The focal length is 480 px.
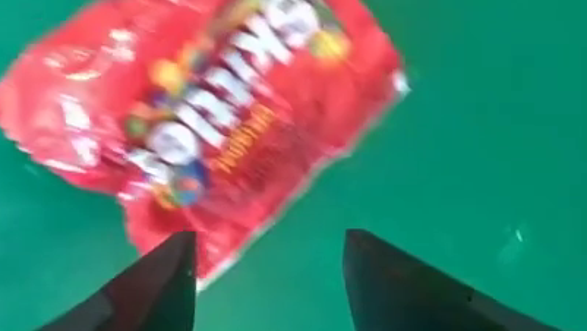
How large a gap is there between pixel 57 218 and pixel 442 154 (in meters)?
0.11

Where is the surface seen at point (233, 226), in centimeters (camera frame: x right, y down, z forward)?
(-1.6, 1.6, 12.4)

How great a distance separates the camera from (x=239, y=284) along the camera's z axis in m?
0.14

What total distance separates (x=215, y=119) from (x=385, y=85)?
0.05m

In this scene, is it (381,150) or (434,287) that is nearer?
(434,287)

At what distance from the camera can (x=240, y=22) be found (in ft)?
0.35

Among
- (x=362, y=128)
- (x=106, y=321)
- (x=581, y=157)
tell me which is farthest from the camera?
(x=581, y=157)

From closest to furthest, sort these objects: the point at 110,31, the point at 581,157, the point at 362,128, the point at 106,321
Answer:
the point at 106,321 < the point at 110,31 < the point at 362,128 < the point at 581,157

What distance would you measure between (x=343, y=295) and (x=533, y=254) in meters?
0.07

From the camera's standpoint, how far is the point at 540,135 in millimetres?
160

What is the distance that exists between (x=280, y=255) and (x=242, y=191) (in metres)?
0.03

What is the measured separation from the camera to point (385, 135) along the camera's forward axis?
0.14 m

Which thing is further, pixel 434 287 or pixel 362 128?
pixel 362 128

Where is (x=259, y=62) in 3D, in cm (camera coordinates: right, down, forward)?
(-0.8, -2.4, 11.2)

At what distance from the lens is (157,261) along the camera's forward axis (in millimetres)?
83

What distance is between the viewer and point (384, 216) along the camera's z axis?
0.15m

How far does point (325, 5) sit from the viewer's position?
117mm

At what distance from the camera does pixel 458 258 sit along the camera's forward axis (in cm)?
16.2

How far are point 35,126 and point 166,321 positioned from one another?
6.0cm

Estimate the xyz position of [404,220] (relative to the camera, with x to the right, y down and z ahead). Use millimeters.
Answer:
(33, 17, 151)

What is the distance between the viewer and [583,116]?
16.4 cm

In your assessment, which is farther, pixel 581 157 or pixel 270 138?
pixel 581 157

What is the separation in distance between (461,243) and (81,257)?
0.386 ft
